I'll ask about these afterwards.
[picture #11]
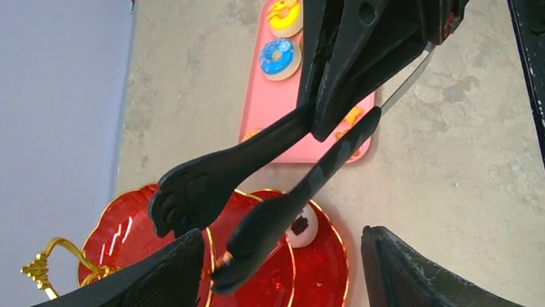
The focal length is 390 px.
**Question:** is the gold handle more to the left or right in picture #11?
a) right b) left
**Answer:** b) left

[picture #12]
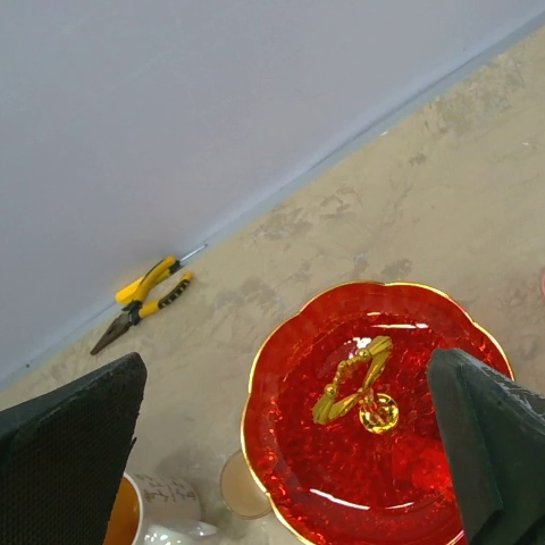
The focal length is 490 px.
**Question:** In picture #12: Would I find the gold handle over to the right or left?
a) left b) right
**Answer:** b) right

